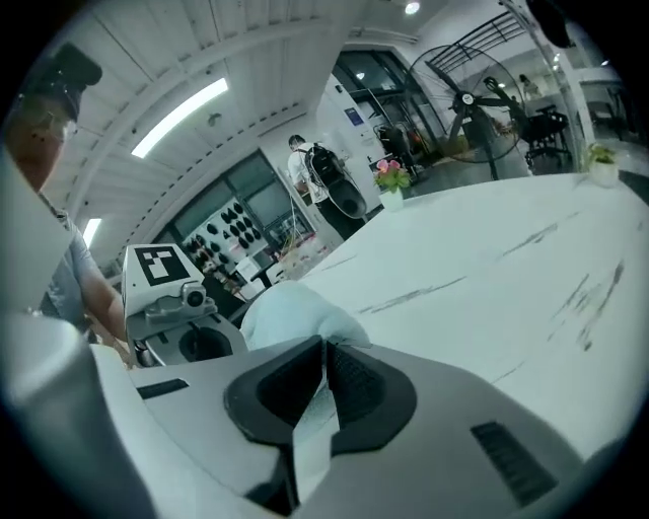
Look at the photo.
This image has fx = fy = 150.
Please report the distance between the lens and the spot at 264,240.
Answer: 3.132 metres
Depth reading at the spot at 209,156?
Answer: 2.127 metres
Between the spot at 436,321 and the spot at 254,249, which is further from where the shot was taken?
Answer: the spot at 254,249
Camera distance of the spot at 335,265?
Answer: 0.372 metres
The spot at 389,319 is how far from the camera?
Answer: 0.164 metres
